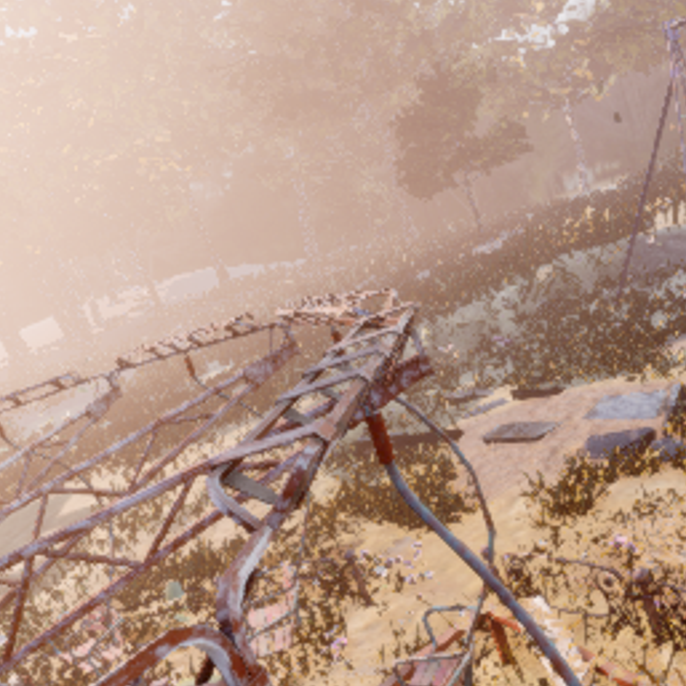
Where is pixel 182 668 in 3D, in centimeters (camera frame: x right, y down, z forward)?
(-203, 418, 1049)

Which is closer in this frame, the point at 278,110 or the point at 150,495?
the point at 150,495

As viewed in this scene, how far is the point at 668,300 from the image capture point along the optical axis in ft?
69.3

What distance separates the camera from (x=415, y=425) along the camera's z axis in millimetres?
19183

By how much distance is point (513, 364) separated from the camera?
2060 centimetres

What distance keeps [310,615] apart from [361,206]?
57.5m

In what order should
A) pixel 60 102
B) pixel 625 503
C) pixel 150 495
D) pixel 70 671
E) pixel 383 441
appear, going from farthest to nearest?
pixel 60 102 > pixel 70 671 > pixel 625 503 > pixel 150 495 > pixel 383 441

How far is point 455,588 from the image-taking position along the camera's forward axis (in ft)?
32.3

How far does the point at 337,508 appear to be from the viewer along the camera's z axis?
45.9 ft

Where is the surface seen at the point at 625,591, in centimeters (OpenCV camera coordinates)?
(284, 251, 822)

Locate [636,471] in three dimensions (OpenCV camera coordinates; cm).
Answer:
(408, 182, 1159)

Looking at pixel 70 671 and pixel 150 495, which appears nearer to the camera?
pixel 150 495

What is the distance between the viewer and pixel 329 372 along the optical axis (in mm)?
22727

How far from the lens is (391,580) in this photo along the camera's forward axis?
1075cm

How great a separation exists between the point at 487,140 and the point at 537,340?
2304 cm

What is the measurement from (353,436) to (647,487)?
377 inches

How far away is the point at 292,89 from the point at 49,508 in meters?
39.7

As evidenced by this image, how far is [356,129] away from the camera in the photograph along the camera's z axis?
81.5 meters

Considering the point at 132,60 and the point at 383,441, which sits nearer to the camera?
the point at 383,441

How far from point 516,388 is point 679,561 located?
1065 cm

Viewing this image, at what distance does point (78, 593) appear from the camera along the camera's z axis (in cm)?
1458

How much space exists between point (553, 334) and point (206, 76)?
6078cm

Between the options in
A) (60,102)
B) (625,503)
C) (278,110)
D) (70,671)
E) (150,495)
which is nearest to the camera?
(150,495)
